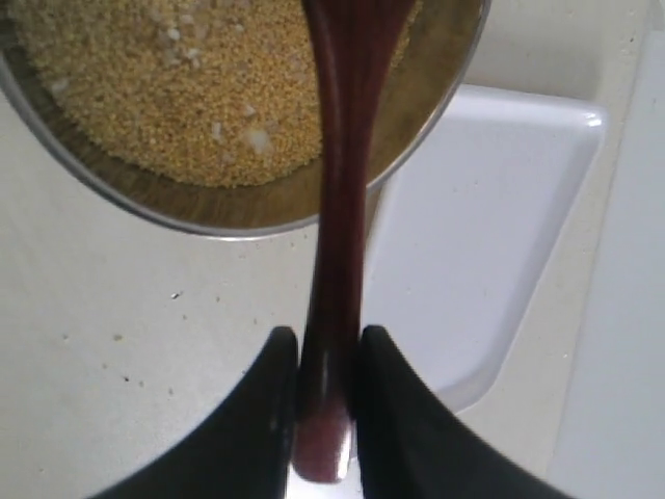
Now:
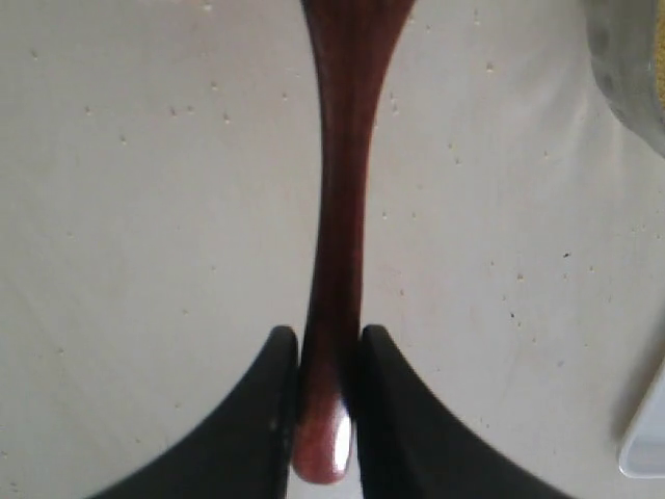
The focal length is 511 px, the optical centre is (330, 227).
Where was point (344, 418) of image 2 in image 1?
moved
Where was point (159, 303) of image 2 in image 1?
out of view
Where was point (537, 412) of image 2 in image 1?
hidden
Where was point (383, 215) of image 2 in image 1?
out of view
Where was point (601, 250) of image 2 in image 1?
[223, 276]
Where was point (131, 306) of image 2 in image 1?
out of view
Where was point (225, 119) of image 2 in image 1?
out of view
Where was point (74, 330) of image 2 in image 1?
out of view
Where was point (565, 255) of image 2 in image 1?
[176, 295]
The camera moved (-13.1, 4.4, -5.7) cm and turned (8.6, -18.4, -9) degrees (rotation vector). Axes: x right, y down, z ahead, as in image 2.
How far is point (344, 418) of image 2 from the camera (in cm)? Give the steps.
In image 1: it moved, so can't triangulate
Depth ~ 10.8 cm
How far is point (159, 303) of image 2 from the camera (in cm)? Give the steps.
In image 1: out of view, so can't triangulate
Depth ~ 23.7 cm
